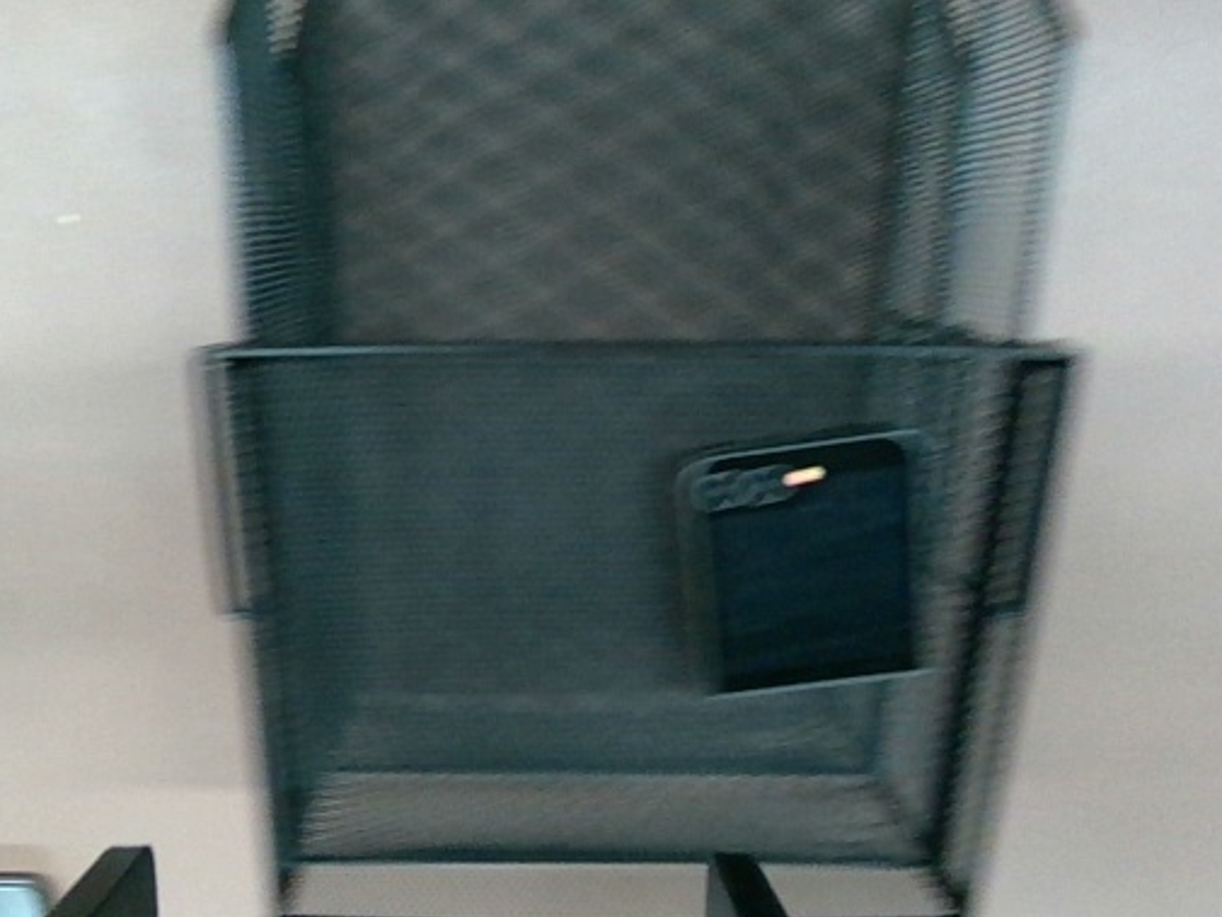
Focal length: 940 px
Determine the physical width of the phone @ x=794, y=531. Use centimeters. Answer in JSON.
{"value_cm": 6.9}

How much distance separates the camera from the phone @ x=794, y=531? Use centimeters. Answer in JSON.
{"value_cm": 29.1}

